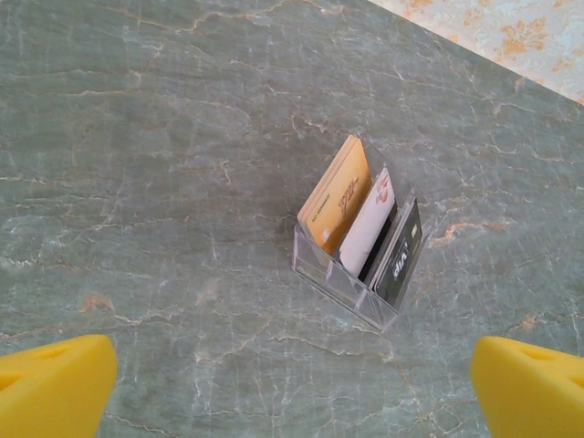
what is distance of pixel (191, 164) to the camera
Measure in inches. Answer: 11.8in
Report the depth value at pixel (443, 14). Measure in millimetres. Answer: 447mm
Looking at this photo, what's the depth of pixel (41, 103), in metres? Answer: 0.282m
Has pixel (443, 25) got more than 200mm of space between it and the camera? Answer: yes
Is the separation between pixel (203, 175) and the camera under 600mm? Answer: yes
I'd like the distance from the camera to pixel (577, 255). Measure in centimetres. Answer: 39.6cm
